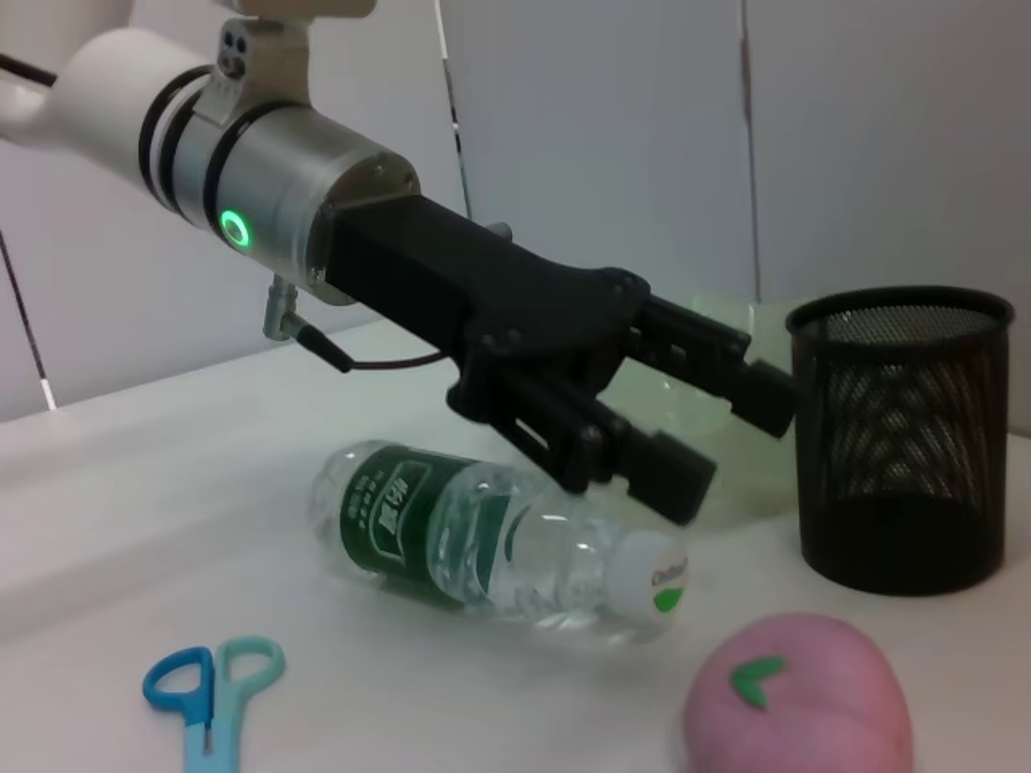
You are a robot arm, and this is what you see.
Please say whether the bottle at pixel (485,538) appears left or right of the scissors in the photo. right
Is the gripper opening of 3 cm too narrow to fit around the bottle? Return a boolean. true
Image-space vertical direction of the bottle relative to the scissors: up or down? up
